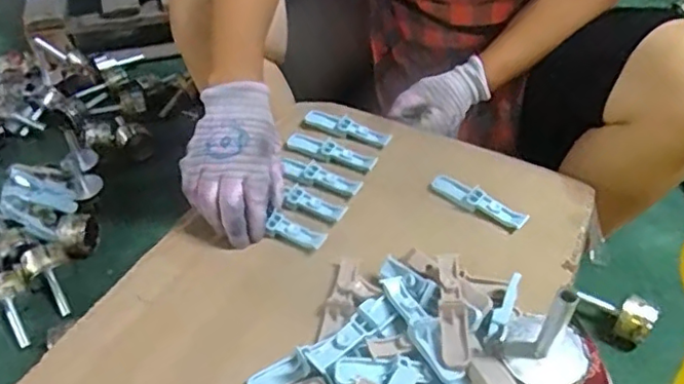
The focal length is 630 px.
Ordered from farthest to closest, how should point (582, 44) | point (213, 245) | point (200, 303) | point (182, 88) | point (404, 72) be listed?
point (182, 88) → point (404, 72) → point (582, 44) → point (213, 245) → point (200, 303)

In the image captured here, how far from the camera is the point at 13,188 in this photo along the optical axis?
947mm

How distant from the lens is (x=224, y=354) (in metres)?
0.488

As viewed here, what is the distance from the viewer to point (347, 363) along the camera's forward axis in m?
0.454

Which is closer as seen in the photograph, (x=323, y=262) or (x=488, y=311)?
(x=488, y=311)

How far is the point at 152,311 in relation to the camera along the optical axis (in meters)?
0.523

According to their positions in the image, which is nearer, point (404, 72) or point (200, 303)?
point (200, 303)

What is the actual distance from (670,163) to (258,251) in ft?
1.431

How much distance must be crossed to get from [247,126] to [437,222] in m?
0.203

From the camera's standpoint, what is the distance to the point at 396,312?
493 mm

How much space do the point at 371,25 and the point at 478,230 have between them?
403 mm

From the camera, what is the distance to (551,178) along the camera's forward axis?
642mm

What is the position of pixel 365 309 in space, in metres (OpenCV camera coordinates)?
(0.018, 0.093, 0.498)

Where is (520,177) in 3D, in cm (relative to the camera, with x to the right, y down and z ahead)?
(18.4, -1.5, 65.0)

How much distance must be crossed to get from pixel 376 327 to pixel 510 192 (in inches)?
9.25

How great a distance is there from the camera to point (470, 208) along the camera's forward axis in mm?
613

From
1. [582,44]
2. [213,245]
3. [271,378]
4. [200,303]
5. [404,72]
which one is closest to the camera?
[271,378]

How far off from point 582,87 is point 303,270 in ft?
1.457

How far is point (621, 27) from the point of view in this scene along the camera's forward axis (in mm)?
728

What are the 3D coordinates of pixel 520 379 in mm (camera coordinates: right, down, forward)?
(121, 127, 428)

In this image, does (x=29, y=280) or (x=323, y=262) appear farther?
(x=29, y=280)

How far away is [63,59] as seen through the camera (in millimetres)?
1266

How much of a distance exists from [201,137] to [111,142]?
0.643m
